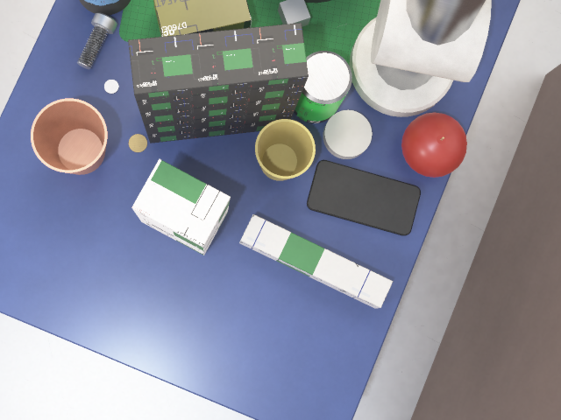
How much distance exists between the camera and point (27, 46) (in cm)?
190.6

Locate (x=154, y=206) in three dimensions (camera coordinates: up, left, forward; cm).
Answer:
(0.3, 14.1, 107.2)

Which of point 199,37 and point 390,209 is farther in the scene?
point 390,209

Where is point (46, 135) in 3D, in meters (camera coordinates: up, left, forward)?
(0.092, 0.288, 1.177)

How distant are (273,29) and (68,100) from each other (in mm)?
290

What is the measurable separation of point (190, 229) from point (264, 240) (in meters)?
0.147

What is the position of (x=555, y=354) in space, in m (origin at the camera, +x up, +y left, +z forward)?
(-0.194, -0.367, 1.273)

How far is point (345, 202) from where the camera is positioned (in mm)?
1245

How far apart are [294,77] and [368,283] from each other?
32.6 cm

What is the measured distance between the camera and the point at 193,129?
1184mm

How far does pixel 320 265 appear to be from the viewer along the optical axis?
1195 mm

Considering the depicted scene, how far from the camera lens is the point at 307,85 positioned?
1.141 meters

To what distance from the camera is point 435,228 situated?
1.926 metres

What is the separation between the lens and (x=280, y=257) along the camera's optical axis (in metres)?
1.193

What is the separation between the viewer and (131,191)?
4.047 feet

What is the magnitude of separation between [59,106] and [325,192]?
13.93 inches

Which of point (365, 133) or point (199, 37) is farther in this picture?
point (365, 133)

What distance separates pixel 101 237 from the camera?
1.224 m

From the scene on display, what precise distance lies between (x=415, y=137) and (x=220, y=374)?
1.277ft

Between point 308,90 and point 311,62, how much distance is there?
0.035 m
